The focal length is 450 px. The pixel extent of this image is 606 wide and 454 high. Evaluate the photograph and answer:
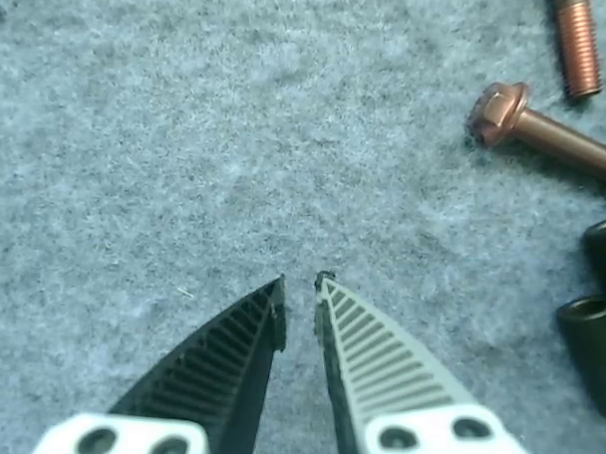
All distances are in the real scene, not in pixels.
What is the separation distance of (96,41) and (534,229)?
0.536ft

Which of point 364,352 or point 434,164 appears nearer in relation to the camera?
point 364,352

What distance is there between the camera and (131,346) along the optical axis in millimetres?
158

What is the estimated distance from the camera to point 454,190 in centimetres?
14.8

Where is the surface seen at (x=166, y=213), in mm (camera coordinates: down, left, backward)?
(-5, 47, -157)

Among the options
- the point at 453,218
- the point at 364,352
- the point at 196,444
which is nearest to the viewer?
the point at 196,444

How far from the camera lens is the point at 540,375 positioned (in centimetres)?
14.6

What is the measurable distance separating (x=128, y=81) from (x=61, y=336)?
9.3 cm

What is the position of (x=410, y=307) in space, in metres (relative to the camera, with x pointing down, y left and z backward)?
(0.027, -0.036, -0.149)

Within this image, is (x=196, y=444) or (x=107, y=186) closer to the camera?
(x=196, y=444)

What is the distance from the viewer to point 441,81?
0.488ft

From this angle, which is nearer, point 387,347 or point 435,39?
point 387,347

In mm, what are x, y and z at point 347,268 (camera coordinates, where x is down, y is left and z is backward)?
(14, -15, -151)

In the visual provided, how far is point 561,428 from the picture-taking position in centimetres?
14.5

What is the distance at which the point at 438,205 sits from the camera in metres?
0.149

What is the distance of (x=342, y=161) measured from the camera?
15.2 centimetres

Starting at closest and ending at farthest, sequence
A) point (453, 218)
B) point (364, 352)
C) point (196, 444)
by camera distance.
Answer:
point (196, 444), point (364, 352), point (453, 218)

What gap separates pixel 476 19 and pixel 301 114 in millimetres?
65

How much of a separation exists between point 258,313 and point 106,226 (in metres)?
0.074

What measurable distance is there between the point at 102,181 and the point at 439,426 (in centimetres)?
13.5

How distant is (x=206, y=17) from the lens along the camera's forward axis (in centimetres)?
15.6

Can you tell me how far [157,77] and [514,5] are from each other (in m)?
0.122

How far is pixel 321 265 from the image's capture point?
0.499 feet
